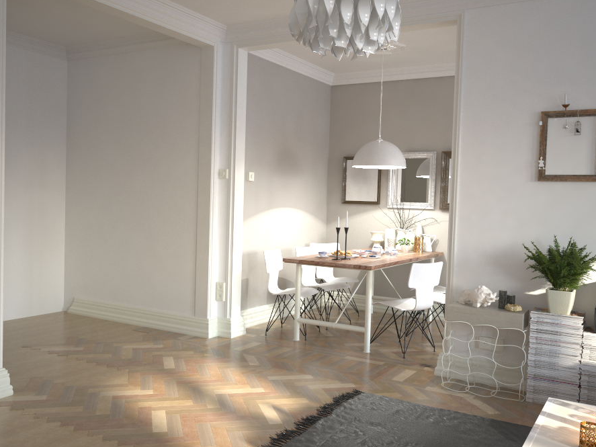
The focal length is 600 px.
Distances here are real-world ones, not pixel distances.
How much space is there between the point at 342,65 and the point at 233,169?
2.11 metres

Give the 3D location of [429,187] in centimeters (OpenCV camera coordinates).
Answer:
(146, -40, 663)

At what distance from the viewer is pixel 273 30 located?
5092 millimetres

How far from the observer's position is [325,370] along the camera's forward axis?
4464mm

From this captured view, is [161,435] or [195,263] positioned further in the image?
[195,263]

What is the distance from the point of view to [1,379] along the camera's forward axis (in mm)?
3605

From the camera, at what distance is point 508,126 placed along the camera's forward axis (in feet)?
13.7

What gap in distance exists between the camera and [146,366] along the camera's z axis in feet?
14.4

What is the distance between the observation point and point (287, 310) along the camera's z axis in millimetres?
6503

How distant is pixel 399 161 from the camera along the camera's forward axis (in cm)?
571

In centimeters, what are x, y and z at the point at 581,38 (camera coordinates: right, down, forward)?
(186, -121, 395)

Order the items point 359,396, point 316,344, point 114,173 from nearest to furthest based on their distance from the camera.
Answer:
1. point 359,396
2. point 316,344
3. point 114,173

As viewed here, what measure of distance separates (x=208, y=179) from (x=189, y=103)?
2.43 ft

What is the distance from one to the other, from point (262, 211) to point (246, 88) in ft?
4.18

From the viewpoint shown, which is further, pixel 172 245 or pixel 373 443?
pixel 172 245

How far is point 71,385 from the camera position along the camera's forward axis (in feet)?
12.8

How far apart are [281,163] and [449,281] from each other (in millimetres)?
2565

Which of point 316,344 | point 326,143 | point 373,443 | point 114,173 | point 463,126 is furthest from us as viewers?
point 326,143

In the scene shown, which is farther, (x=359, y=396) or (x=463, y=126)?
(x=463, y=126)

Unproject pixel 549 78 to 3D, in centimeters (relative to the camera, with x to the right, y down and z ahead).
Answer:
(169, -97, 405)

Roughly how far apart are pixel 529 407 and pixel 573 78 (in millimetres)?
2154

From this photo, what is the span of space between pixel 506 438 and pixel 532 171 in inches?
71.4

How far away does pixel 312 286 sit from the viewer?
600 cm
